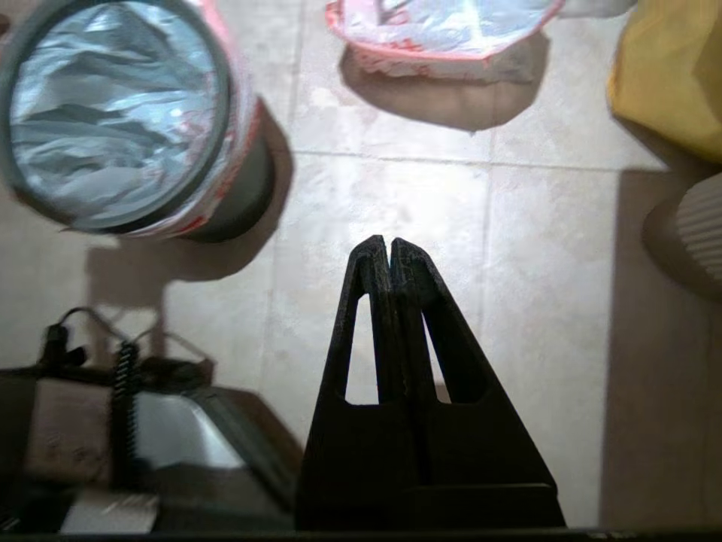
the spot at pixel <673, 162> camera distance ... 68.6cm
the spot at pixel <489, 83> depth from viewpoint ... 71.1cm
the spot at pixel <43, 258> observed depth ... 77.1cm
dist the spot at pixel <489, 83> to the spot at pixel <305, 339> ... 46.1cm
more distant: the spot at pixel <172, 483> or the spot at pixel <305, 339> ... the spot at pixel <305, 339>
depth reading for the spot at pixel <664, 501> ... 66.0cm
